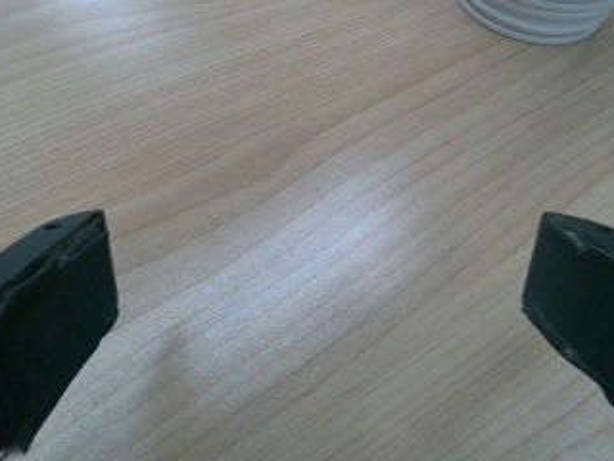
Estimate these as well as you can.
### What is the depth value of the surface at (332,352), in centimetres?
12.1

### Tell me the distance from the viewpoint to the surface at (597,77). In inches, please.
7.2

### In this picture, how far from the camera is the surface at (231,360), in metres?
0.118

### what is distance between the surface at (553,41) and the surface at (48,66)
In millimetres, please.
220

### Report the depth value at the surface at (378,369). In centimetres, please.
11.9

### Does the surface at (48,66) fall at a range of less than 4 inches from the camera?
no

